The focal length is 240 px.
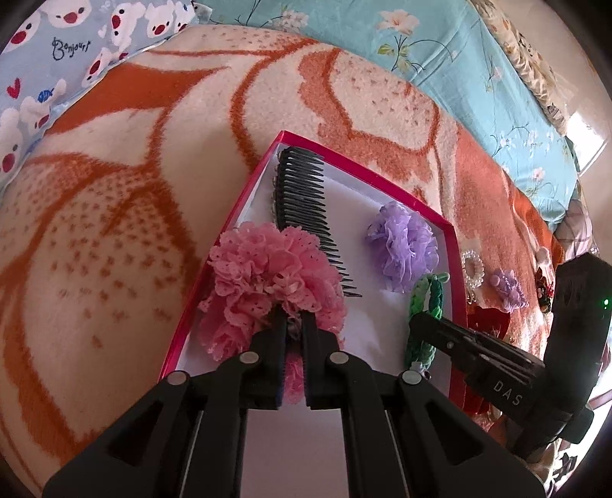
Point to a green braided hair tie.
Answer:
(427, 303)

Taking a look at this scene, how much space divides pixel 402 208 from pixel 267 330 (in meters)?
0.157

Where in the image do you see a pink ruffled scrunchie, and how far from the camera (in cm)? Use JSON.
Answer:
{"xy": [267, 276], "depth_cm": 11.6}

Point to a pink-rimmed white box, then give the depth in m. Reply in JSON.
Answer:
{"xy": [453, 268], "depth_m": 0.204}

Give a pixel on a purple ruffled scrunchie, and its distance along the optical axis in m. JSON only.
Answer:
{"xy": [404, 241], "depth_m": 0.171}

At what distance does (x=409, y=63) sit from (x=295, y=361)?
466 mm

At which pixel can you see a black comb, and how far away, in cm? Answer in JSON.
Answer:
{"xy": [302, 195], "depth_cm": 18.0}

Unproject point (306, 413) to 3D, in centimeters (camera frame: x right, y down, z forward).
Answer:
(0.7, 9.7, 11.8)

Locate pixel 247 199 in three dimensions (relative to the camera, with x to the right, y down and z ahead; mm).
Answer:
(-32, -35, 155)

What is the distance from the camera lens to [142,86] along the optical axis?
0.618 ft

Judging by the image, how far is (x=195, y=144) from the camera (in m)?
0.185

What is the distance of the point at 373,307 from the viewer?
16.8cm

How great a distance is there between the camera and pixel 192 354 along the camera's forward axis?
4.27 inches

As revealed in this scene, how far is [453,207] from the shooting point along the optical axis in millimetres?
303

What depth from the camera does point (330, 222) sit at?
0.627 ft

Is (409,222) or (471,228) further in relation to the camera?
(471,228)

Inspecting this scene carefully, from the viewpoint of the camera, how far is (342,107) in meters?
0.270

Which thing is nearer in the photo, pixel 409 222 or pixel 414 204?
pixel 409 222

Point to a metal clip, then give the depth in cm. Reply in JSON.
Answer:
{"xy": [472, 268], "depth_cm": 26.3}

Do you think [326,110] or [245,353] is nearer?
[245,353]

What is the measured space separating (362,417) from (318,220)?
0.484 ft

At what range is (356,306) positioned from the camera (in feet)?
0.535

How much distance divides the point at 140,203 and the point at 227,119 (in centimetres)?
12.8
